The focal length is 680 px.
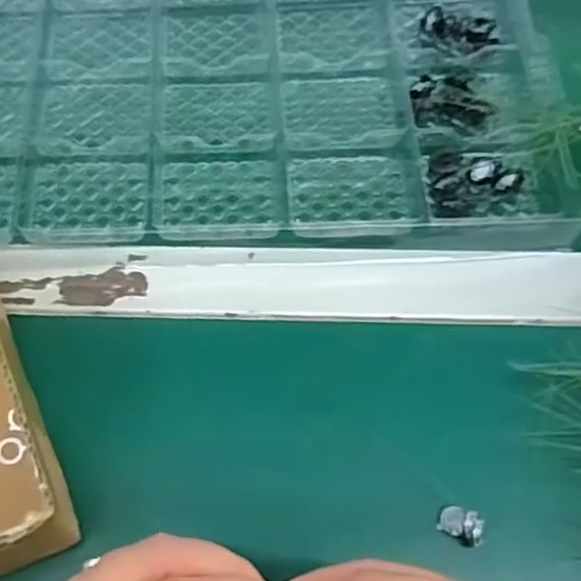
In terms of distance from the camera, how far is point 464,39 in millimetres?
439

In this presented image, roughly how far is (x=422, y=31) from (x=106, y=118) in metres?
0.201

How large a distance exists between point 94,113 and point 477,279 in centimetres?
23.5

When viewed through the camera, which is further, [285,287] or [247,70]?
[247,70]

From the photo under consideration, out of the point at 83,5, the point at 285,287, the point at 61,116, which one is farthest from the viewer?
the point at 83,5

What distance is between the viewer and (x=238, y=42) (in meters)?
0.444

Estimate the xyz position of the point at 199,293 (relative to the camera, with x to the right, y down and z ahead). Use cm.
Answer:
(-4.8, 0.2, 35.1)

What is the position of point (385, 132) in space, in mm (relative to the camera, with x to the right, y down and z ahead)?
(52, -89, 405)

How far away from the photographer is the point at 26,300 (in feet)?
1.118

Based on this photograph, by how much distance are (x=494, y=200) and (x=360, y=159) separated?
7.5 centimetres

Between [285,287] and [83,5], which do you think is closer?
[285,287]

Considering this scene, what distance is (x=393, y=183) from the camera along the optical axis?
38.7 centimetres

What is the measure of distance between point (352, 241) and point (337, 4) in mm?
184

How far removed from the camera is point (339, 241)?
0.367 metres

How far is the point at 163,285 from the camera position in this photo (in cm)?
35.0

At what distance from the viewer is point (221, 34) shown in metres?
0.443

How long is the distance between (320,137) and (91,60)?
150 mm

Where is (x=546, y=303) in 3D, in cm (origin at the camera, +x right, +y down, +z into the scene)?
(12.5, 0.8, 36.0)

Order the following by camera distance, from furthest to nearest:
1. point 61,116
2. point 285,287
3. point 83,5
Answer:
point 83,5, point 61,116, point 285,287

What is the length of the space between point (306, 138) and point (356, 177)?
0.126 feet

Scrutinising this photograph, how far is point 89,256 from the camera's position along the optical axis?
0.353m

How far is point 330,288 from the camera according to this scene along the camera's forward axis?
1.174 ft

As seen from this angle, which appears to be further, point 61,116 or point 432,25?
point 432,25
